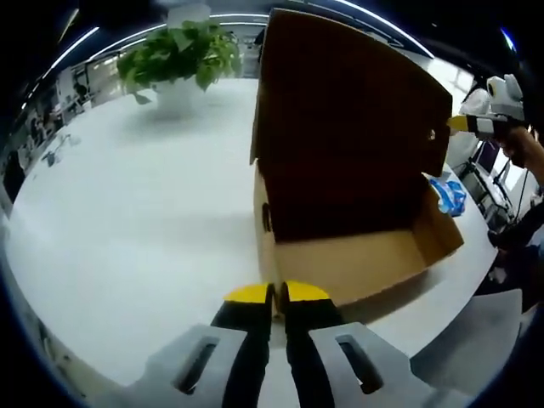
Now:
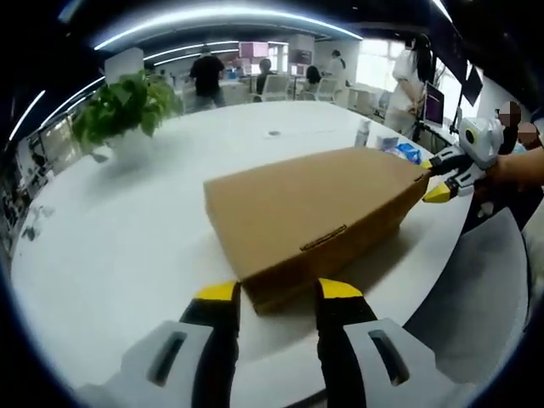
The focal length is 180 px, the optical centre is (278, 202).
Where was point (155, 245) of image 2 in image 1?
[178, 209]
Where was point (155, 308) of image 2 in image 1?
[159, 281]
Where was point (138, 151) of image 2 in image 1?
[185, 102]
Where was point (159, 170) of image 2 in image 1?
[203, 127]
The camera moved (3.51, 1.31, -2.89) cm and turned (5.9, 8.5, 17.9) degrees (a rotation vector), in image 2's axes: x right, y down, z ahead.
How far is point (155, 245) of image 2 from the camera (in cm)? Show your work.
Same point in image 1: (178, 209)
Lens distortion: too large to triangulate
Estimated depth: about 23.5 cm
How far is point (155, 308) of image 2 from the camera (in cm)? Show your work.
Same point in image 1: (159, 281)
Lens distortion: too large to triangulate
Estimated depth: about 16.1 cm
